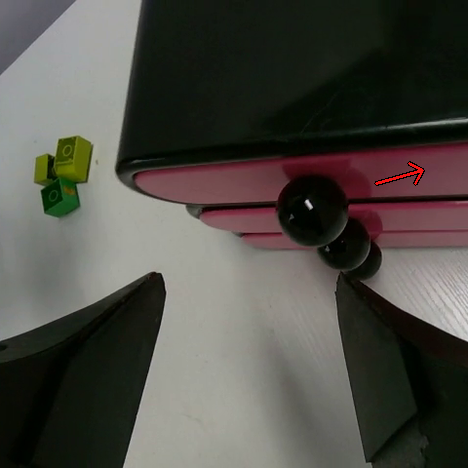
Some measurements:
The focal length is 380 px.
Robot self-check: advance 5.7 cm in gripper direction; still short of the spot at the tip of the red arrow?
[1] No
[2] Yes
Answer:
1
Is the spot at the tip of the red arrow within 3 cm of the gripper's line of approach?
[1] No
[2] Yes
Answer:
1
